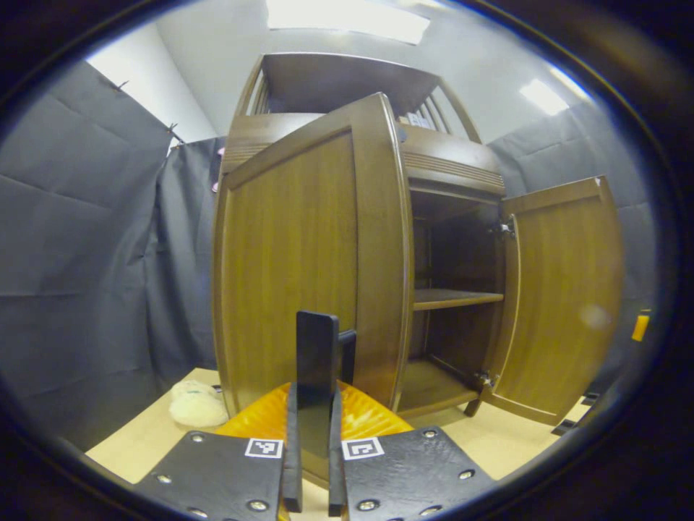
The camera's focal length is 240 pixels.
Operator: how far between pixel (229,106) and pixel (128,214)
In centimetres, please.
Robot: About 218.4 cm, straight-line.
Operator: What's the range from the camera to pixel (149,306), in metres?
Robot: It's about 0.831 m away.
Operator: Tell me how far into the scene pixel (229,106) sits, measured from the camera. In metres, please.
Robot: Looks like 1.900 m.
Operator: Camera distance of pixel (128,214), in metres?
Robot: It's about 0.749 m away.
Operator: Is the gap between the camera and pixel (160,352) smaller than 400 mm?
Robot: No
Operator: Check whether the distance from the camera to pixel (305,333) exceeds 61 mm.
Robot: Yes
